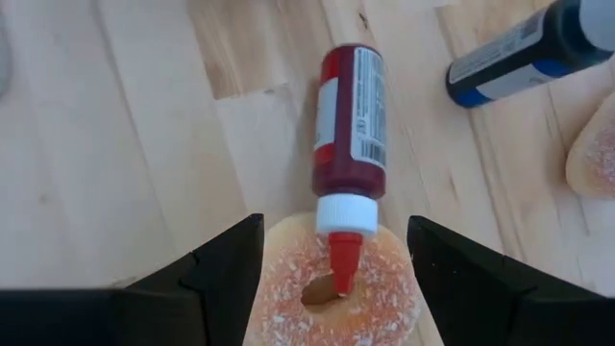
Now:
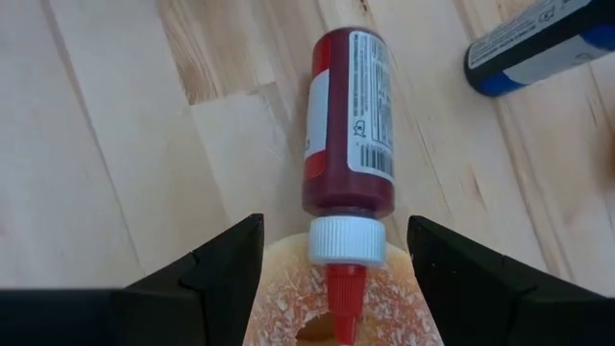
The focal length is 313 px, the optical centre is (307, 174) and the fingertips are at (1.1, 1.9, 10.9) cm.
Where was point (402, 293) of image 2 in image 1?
[387, 261]
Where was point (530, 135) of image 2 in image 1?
[497, 141]
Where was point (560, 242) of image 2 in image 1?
[517, 233]
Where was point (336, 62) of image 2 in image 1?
[344, 73]
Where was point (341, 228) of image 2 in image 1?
[343, 204]
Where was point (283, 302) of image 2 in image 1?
[293, 264]
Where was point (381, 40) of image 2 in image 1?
[379, 56]
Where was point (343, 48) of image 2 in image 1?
[349, 61]
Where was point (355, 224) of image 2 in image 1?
[354, 201]
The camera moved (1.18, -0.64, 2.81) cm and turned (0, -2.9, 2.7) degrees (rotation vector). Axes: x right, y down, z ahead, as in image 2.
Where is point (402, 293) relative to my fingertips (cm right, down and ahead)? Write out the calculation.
In image 1: (387, 261)
Lens distortion: small
Corrected for the turn = (387, 261) rotated by (0, 2.9, -2.7) degrees = (408, 258)
Disparity in y = 258 - 293 = -35 px
Pixels from centre = 258 - 174 = 84 px
Depth = (focal length × move down - pixels from centre × move ahead) / disparity = (313 × (-0.64) - 84 × 2.81) / (-35) = (-200.32 - 236.04) / (-35) = -436.36 / (-35) = 12.5 cm
Right of the camera = (x - centre x) × depth / focal length = (402 - 307) × 12.5 / 313 = 3.8 cm
Down from the camera = (y - centre y) × depth / focal length = (293 - 174) × 12.5 / 313 = 4.8 cm
From the fingertips = (right, down, depth) - fingertips = (3.8, 4.8, 12.5) - (1.1, 1.9, 10.9) = (2.7, 2.9, 1.6) cm
Between the fingers? no
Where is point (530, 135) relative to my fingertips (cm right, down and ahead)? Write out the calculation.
In image 1: (497, 141)
Lens distortion: small
Corrected for the turn = (497, 141) rotated by (0, 2.9, -2.7) degrees = (518, 130)
Disparity in x = 518 - 530 = -12 px
Pixels from centre = 518 - 307 = 211 px
Depth = (focal length × move right - pixels from centre × move ahead) / disparity = (313 × 1.18 - 211 × 2.81) / (-12) = (369.34 - 592.91) / (-12) = -223.57 / (-12) = 18.6 cm
Right of the camera ≈ 13.4 cm
Down from the camera ≈ -2.4 cm
From the fingertips = (right, down, depth) - fingertips = (13.4, -2.4, 18.6) - (1.1, 1.9, 10.9) = (12.3, -4.3, 7.7) cm
Between the fingers? no
